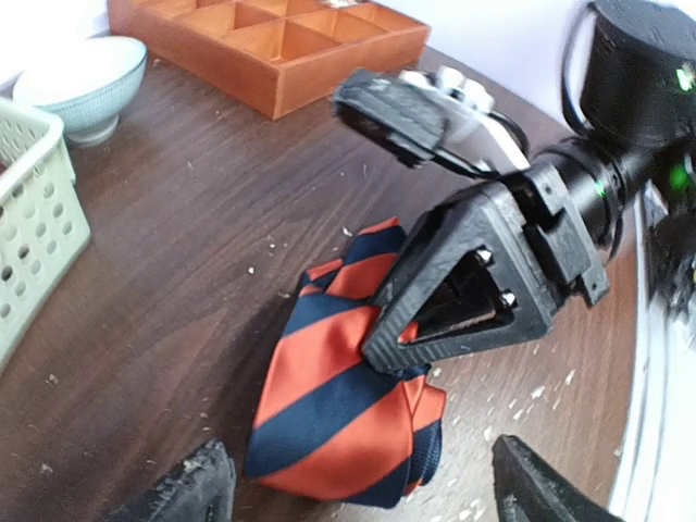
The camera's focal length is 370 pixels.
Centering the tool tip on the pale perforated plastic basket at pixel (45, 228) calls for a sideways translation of 16.4cm left.
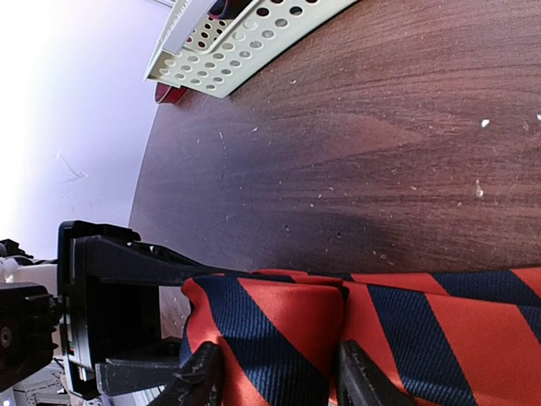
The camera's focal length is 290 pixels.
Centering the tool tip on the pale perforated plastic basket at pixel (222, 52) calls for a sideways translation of 4.1cm left.
